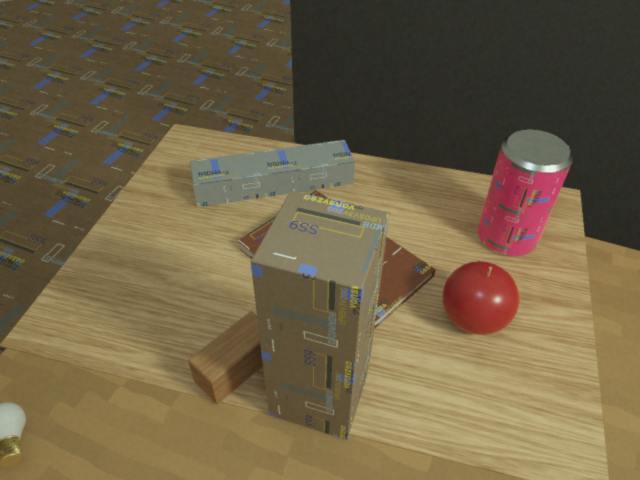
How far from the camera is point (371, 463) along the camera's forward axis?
0.442m

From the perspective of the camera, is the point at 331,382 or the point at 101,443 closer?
the point at 331,382

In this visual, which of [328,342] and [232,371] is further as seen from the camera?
[232,371]

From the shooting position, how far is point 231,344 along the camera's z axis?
47.2 cm

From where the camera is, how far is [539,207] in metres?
0.543

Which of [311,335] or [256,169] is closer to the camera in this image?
[311,335]

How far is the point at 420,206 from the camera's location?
0.653 metres

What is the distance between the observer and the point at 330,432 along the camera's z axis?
0.452 m

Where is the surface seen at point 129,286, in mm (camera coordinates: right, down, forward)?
(-193, 47, 565)

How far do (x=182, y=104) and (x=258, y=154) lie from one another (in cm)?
136.2

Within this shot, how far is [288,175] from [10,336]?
12.88 inches

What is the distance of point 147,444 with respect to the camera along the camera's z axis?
0.451m

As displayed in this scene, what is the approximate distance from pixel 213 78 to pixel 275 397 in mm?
1786

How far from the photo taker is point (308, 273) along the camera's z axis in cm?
32.3

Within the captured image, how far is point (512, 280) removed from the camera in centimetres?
50.2

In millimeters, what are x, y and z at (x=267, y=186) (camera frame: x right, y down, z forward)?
(-61, -62, 650)

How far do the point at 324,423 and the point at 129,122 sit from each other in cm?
161.8
